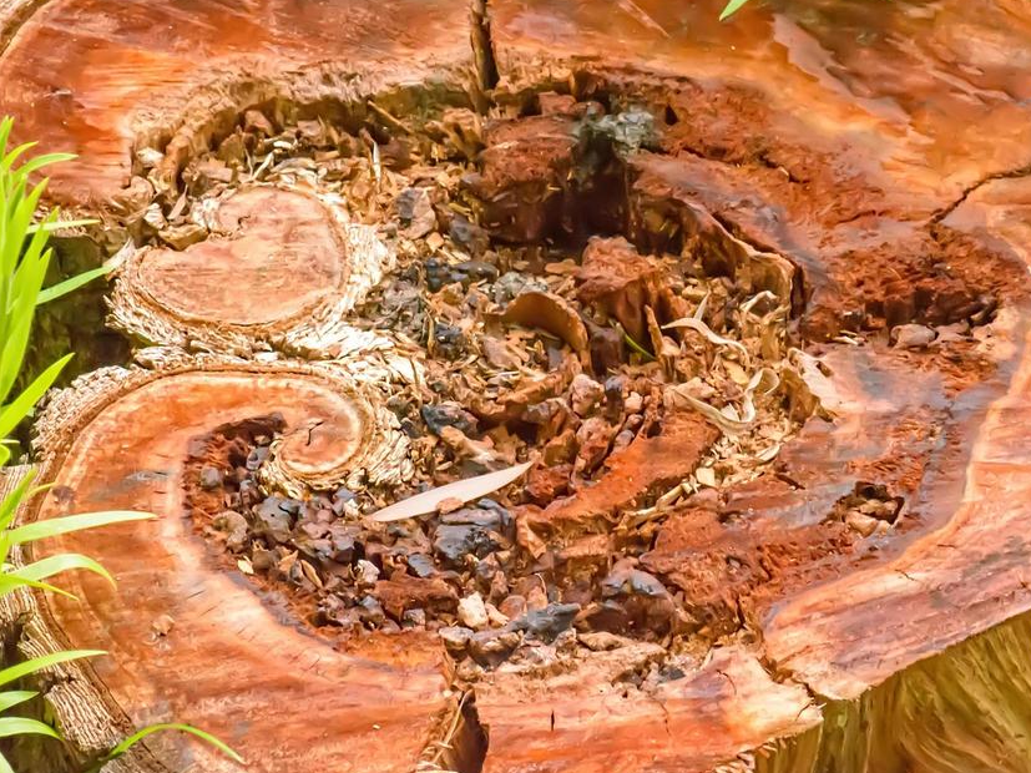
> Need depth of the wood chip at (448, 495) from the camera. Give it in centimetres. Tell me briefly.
The depth of the wood chip at (448, 495) is 95.9 cm.
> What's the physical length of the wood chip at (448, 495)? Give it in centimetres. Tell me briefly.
Taking its longest dimension, the wood chip at (448, 495) measures about 7.0 cm.
